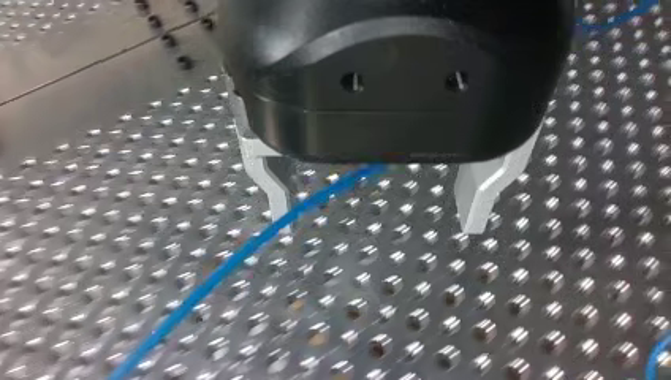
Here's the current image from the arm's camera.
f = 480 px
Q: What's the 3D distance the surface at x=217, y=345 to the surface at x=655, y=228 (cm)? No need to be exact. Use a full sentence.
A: The direct distance between the surface at x=217, y=345 and the surface at x=655, y=228 works out to 21 centimetres.
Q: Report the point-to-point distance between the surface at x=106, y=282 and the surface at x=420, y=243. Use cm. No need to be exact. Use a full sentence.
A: The straight-line distance between the surface at x=106, y=282 and the surface at x=420, y=243 is 16 centimetres.
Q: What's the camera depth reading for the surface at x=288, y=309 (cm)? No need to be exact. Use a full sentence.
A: By my estimate, the surface at x=288, y=309 is 22 centimetres from the camera.
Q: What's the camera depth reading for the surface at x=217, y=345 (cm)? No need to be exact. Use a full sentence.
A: The depth of the surface at x=217, y=345 is 21 centimetres.
